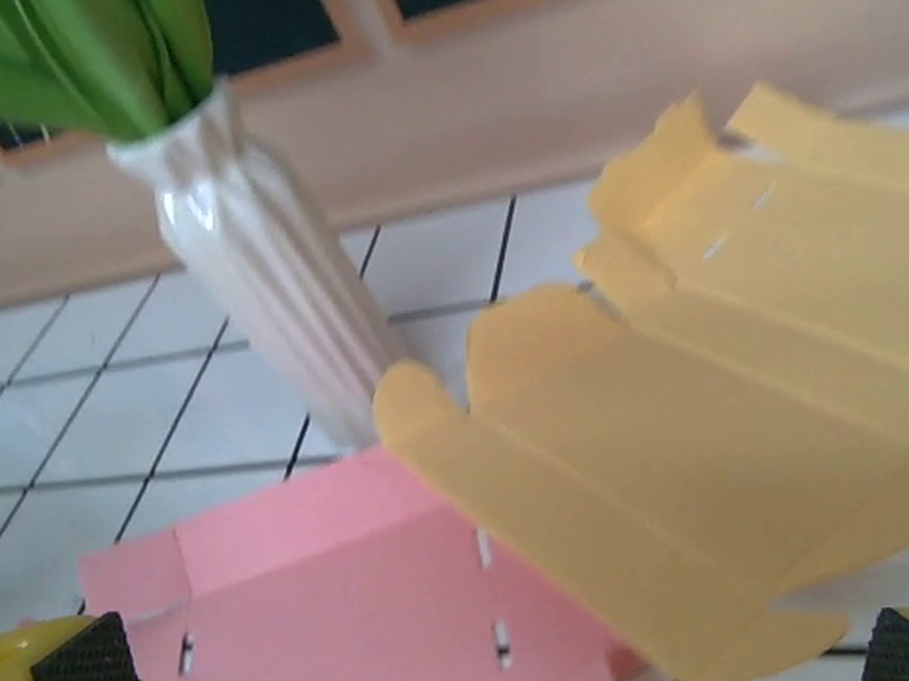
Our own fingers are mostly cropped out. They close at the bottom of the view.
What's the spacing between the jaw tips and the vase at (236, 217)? 23.6 cm
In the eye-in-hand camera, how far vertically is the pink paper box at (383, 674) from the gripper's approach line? 17.1 cm down
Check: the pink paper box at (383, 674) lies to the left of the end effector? Yes
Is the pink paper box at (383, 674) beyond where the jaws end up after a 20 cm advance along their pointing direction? No
